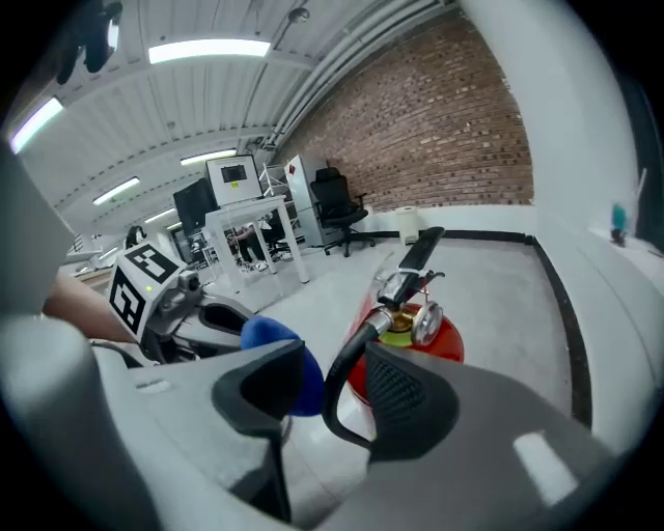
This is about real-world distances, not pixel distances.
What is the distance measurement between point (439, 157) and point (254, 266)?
2.859 m

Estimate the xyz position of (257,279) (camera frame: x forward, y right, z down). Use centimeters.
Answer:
(184.5, -94.5, 17.4)

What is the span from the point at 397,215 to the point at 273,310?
1.473 m

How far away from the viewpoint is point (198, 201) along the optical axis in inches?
46.24

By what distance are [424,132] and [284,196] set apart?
1.598 meters

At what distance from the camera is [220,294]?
170.0 cm

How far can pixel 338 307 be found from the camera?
908mm

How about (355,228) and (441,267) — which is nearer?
(441,267)

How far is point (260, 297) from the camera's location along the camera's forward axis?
4.345 ft

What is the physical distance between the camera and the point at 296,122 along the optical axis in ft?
7.950

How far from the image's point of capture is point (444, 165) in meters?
1.241

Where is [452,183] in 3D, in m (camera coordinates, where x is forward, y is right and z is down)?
(1.261, 1.222, -0.846)

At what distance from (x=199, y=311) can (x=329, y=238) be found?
2.402 m

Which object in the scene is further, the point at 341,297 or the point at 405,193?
the point at 405,193

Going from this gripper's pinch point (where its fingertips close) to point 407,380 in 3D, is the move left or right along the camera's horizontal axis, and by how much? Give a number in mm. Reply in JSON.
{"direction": "right", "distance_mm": 40}

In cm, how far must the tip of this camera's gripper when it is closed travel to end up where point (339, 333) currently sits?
66.2

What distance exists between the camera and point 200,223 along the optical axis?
4.050ft

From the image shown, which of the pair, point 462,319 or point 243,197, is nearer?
point 462,319

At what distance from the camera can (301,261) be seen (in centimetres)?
133.6

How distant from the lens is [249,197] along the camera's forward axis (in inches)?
46.33

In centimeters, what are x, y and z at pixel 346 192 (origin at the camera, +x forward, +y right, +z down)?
(204.4, 17.5, -101.5)

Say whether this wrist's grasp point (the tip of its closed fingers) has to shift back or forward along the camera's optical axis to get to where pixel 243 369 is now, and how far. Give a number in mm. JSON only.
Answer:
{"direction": "back", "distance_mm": 53}

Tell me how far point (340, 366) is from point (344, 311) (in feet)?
2.576

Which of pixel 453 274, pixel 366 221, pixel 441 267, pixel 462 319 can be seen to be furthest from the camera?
pixel 366 221

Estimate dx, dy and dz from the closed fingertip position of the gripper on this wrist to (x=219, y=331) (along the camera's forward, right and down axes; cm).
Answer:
(3.2, -11.5, 1.7)

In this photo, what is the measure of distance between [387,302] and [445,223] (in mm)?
1863

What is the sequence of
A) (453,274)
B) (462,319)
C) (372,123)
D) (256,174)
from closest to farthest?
(462,319) → (453,274) → (256,174) → (372,123)
